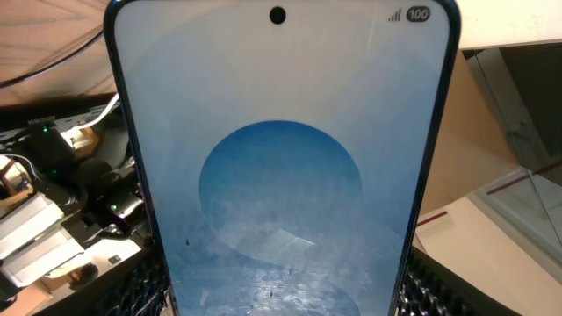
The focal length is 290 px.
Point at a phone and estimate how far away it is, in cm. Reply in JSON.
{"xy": [284, 91], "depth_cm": 6.5}
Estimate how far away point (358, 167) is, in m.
0.072
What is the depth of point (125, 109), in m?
0.068
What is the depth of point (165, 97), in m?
0.067
